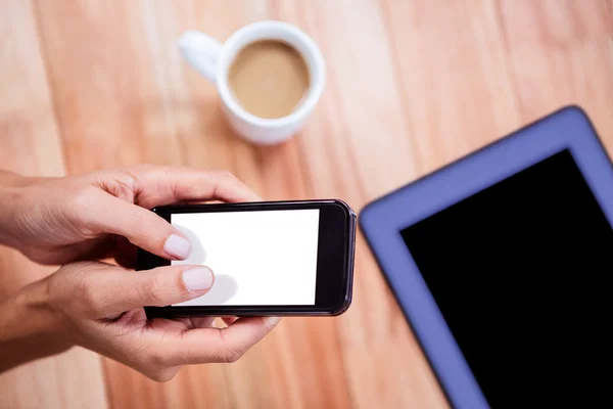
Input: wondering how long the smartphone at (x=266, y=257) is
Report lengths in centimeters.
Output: My estimate is 12.9 centimeters.
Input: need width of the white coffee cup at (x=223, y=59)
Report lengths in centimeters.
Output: About 7.4 centimeters, judging by the image.
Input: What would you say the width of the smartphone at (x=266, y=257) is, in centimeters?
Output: About 6.8 centimeters, judging by the image.
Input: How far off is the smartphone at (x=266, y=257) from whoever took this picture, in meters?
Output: Roughly 0.490 meters from the viewpoint.
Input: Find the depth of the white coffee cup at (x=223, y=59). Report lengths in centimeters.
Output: Roughly 51.8 centimeters from the viewpoint.
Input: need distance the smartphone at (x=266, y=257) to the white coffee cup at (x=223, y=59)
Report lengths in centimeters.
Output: My estimate is 13.1 centimeters.
